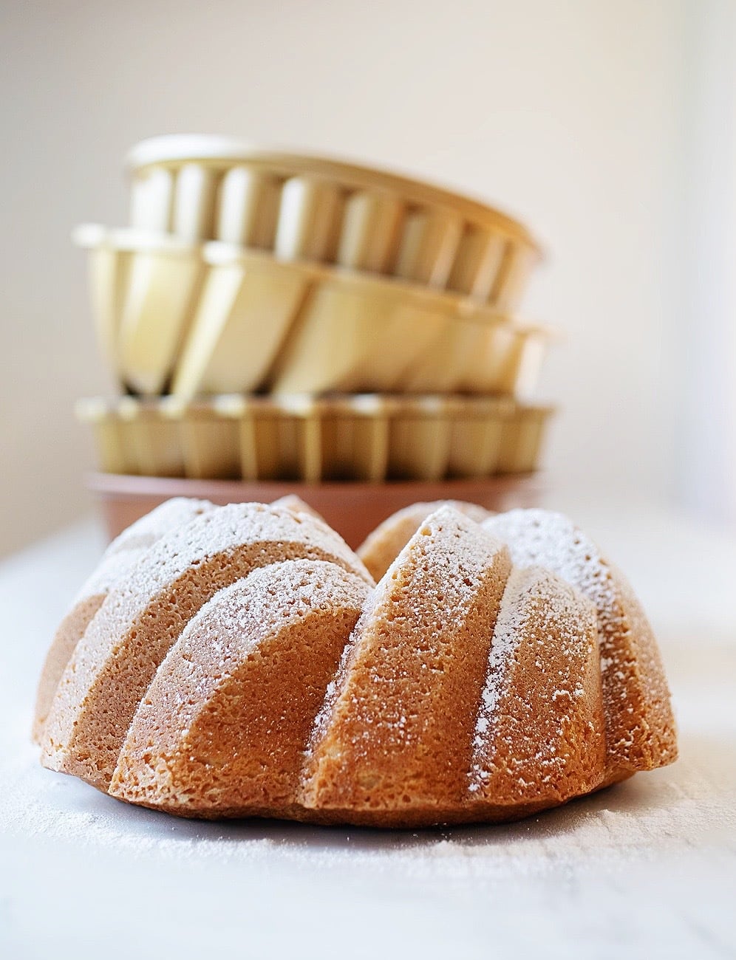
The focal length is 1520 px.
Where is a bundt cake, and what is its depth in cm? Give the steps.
Location: (352, 666)
Edges: (45, 671), (660, 671)
Size in the image = 660 − 45 = 615 px
Real size ≈ 22.5 cm
Depth = focal length × real size / size in the image = 1520 × 22.5 / 615 = 55.6 cm
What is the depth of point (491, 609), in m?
0.574
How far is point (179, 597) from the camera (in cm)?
57.5
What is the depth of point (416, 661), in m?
0.545
